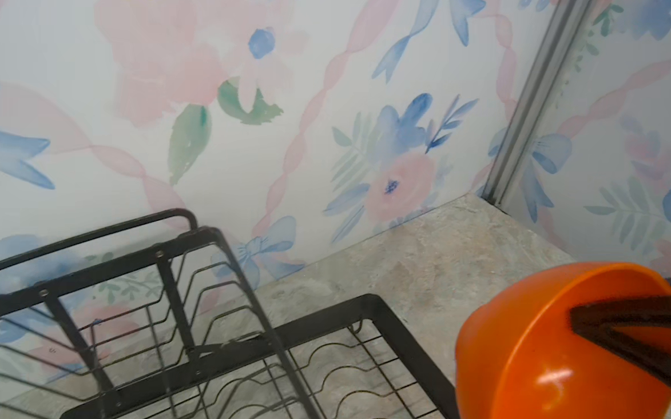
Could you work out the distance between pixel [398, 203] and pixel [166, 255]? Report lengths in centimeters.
47.7 cm
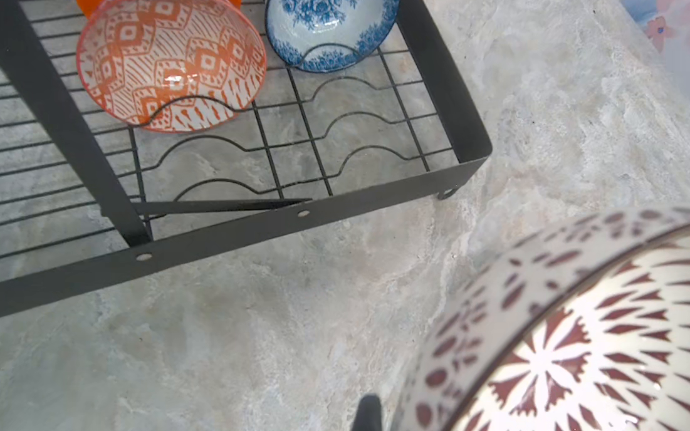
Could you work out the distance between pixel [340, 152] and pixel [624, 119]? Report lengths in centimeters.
35.1 cm
